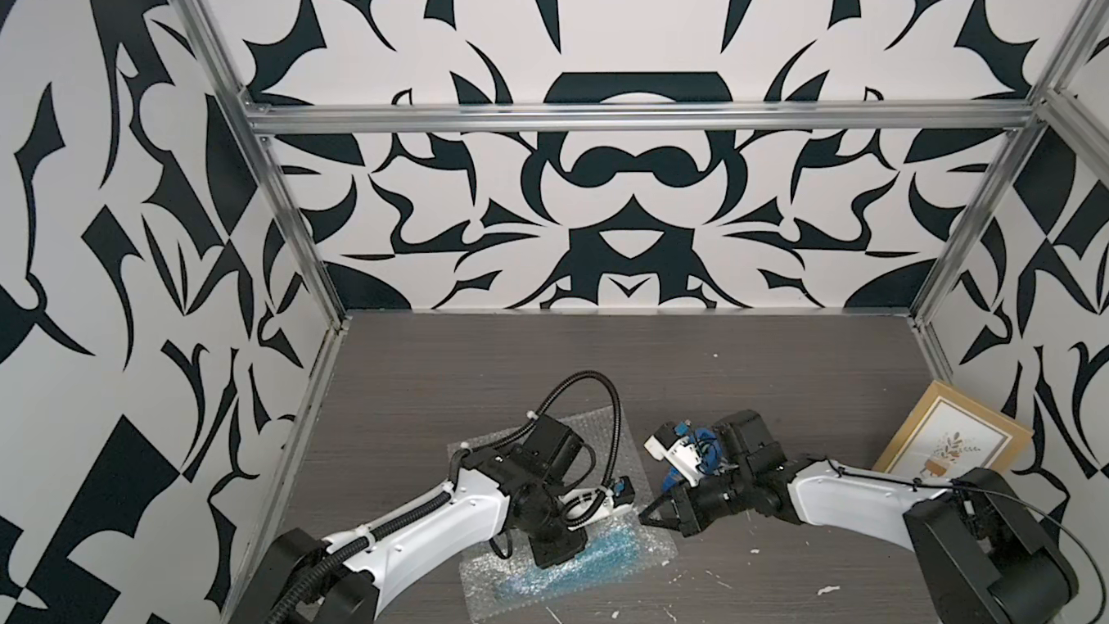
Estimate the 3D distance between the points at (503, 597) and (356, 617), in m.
0.432
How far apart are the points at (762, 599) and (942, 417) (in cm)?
37.5
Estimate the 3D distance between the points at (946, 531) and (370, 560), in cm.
45.5
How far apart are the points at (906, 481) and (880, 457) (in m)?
0.420
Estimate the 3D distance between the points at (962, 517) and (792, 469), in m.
0.196
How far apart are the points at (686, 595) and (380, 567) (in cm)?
53.1
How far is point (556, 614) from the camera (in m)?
0.865
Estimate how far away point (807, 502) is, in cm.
66.7
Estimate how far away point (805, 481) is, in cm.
66.5
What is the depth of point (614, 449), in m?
0.774
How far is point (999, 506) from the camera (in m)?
0.512
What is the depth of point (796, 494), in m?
0.674
